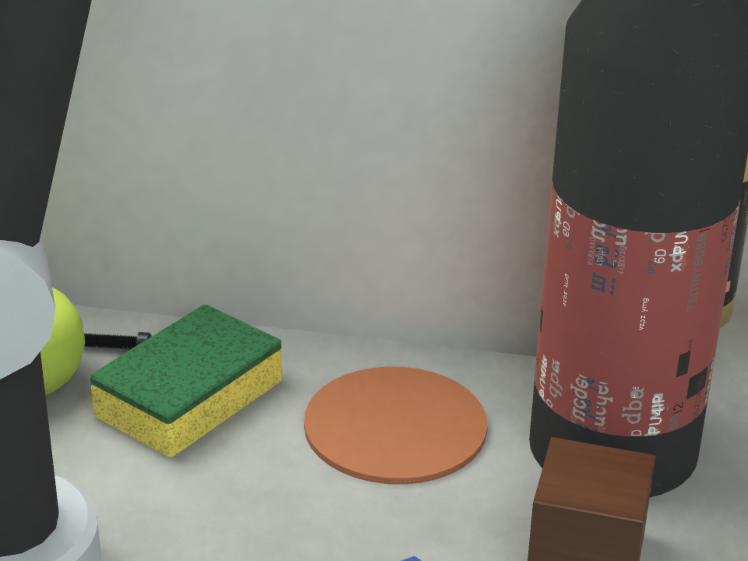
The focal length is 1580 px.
### Let me check the distance from the block at [590, 503] to the sponge at [186, 379].
23.0 cm

### Could you estimate how far point [412, 371] is from the camera?
87.5 cm

### Depth reading at the bolt at [115, 340]?
88.8 cm

### How far is the block at [590, 503] from where the picture was taken?
71.3 cm

### Find the distance between the bolt at [115, 340] and the coaster at [395, 425].
17.0 cm

